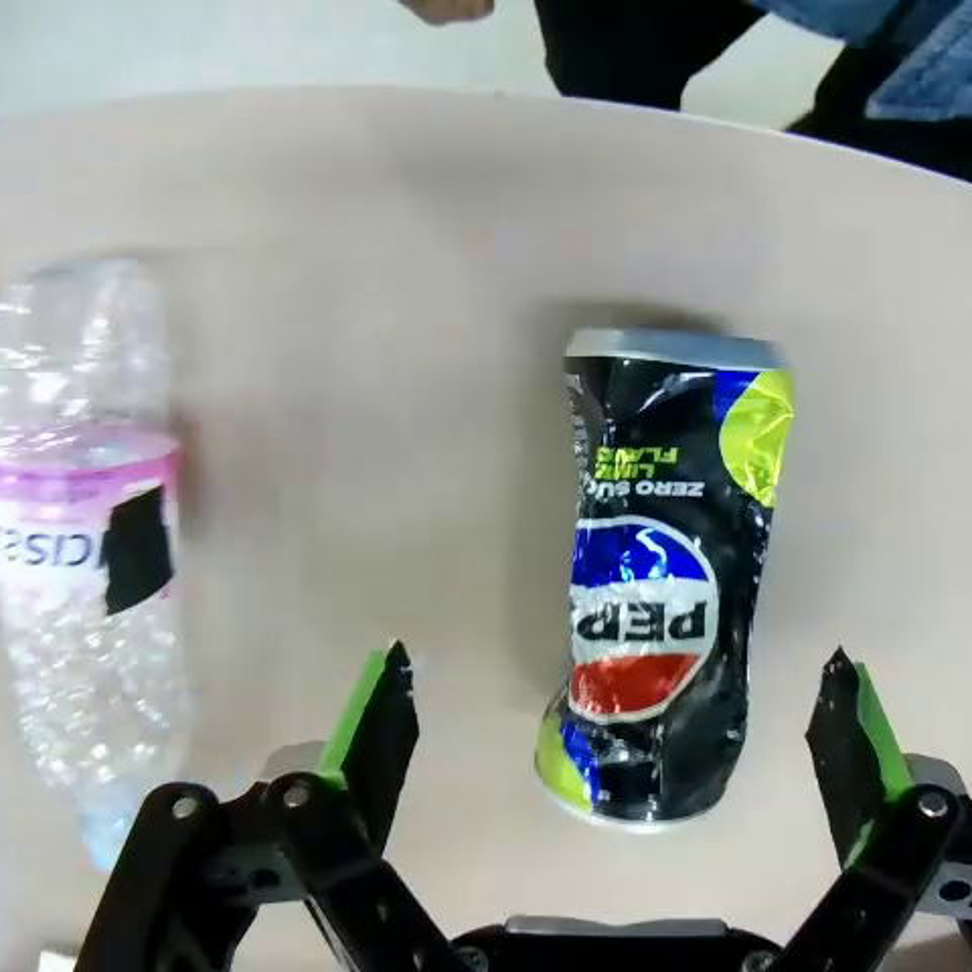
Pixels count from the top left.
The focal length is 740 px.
To grasp the Pepsi can, the gripper must open about 4.1 cm.
